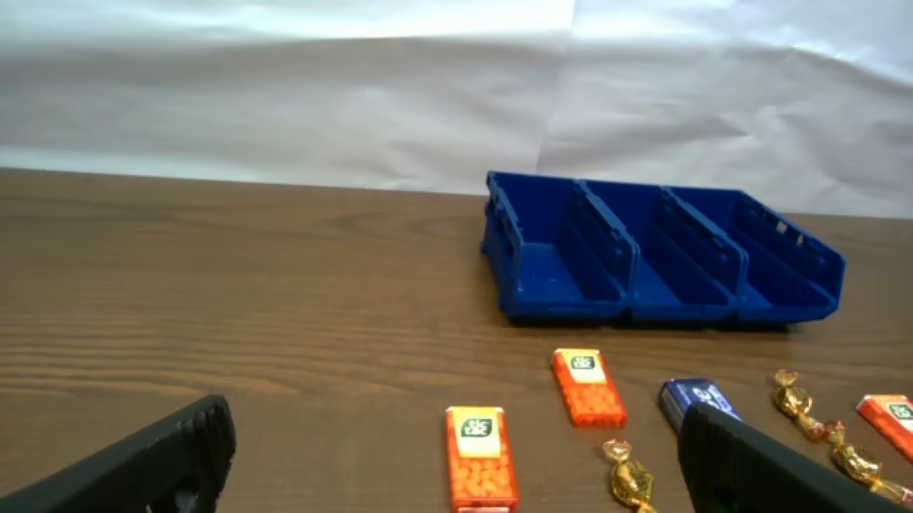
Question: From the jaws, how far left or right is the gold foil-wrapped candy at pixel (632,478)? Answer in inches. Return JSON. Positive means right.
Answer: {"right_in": 4.0}

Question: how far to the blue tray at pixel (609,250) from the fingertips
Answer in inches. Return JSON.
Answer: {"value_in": 13.4}

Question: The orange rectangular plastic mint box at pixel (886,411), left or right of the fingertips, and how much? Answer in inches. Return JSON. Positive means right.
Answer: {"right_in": 12.2}

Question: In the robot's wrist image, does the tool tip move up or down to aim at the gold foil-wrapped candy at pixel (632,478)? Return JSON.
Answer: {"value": "down"}

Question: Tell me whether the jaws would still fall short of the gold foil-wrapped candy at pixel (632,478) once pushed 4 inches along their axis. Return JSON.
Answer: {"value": true}

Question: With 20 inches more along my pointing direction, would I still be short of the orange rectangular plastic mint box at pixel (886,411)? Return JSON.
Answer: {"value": false}

